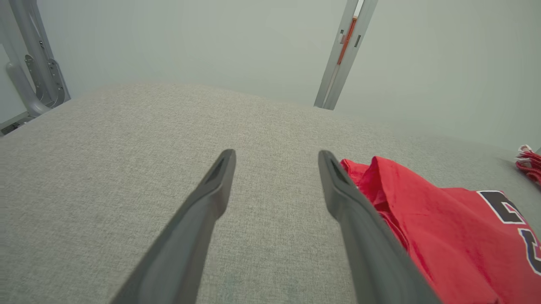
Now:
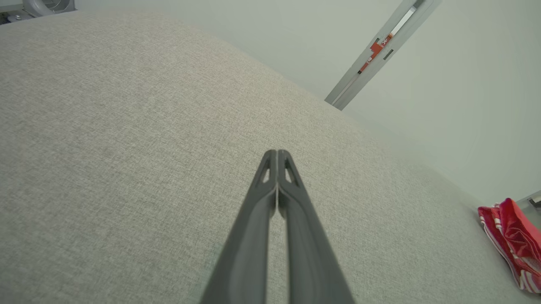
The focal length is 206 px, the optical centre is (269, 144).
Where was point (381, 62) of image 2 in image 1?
[353, 49]
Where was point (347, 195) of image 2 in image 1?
hidden
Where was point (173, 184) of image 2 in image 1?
[162, 230]
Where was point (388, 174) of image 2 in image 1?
[386, 155]
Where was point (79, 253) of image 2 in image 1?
out of view
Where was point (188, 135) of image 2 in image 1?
[169, 181]
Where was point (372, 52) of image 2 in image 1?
[342, 44]
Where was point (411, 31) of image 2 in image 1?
[370, 12]
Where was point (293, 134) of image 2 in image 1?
[274, 147]
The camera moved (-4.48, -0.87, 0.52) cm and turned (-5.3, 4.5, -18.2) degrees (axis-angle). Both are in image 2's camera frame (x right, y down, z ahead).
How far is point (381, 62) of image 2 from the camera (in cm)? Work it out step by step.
Same point in image 1: (353, 49)
Lens distortion: small
With the camera's turn undone = (353, 49) rotated by (5.3, -4.5, 18.2) degrees = (366, 58)
Parallax in x = 366 − 381 = -15 px
Pixels from centre = 366 − 269 = 97 px
Depth = (focal length × move right − pixels from centre × move ahead) / parallax = (206 × (-4.48) − 97 × 0.52) / (-15) = (-922.88 − 50.44) / (-15) = -973.32 / (-15) = 64.9 cm
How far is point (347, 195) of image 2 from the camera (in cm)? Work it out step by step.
Same point in image 1: hidden, so can't triangulate
Estimated depth ≈ 25.0 cm
